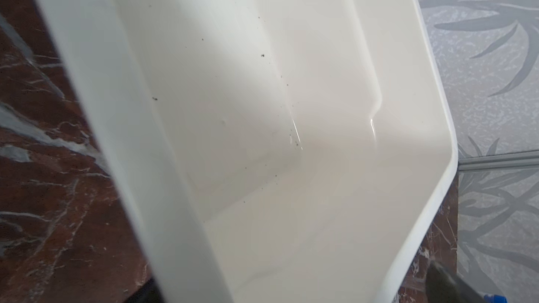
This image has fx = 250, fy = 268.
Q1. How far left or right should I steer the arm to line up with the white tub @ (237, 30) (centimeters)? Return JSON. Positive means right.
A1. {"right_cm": -7.3}

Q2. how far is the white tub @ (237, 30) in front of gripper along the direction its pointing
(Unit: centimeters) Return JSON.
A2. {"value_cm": 24.6}

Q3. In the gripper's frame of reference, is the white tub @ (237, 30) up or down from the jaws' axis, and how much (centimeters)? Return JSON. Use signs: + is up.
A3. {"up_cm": 5.7}

